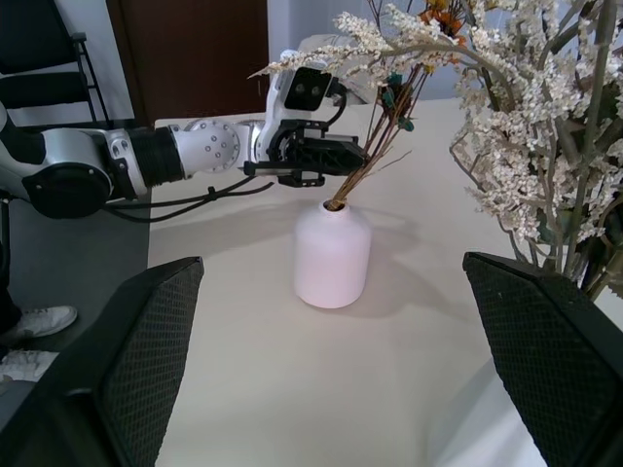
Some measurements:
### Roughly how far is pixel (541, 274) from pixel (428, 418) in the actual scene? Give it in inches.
10.4 in.

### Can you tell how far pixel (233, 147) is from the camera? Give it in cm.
40.2 cm.

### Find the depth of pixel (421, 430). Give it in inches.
11.4 in.

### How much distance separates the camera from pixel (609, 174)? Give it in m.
0.133 m.

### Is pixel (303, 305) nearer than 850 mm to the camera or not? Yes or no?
Yes.

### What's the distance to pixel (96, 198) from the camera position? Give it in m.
0.345 m.

